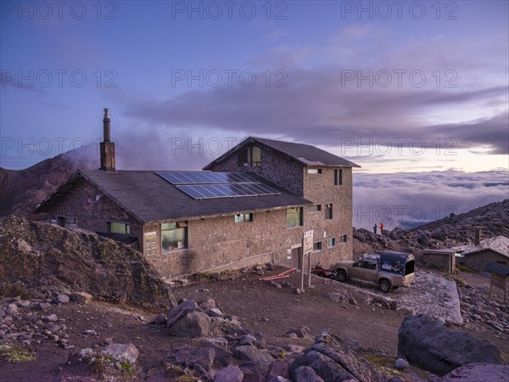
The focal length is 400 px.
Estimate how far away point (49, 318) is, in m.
7.863
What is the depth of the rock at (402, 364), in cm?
847.7
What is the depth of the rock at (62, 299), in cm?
899.2
